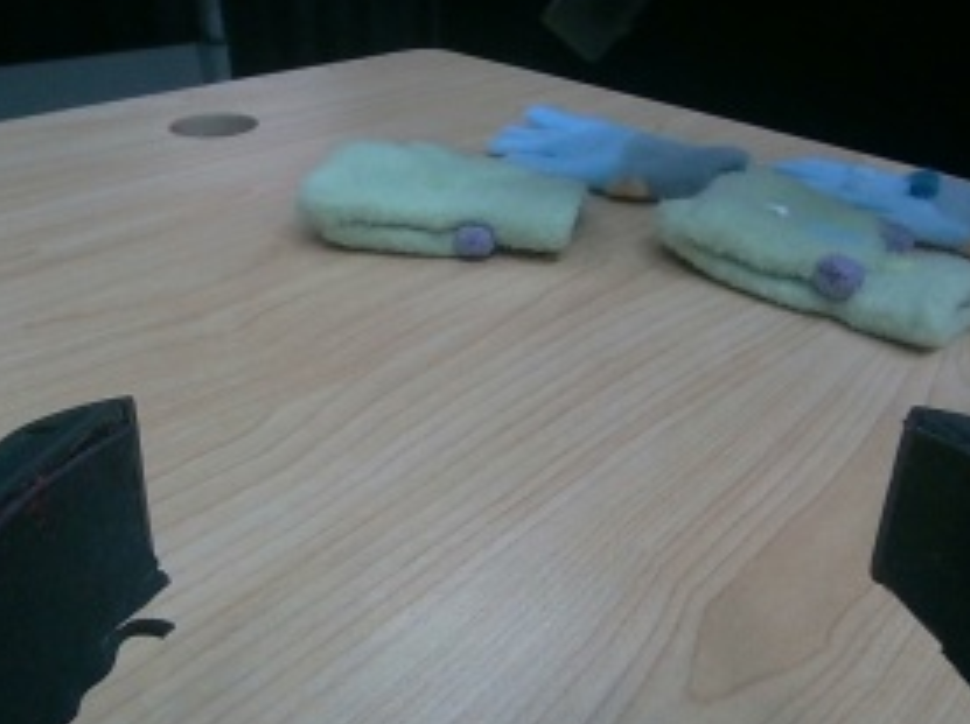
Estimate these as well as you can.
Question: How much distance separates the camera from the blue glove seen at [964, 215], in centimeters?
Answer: Looks like 32.1cm.

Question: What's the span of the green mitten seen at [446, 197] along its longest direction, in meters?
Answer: I'd put the green mitten seen at [446, 197] at 0.108m.

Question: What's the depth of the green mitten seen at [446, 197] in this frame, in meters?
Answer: Roughly 0.297m.

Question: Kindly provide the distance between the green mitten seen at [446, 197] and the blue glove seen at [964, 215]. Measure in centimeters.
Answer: It comes to 22.2cm.

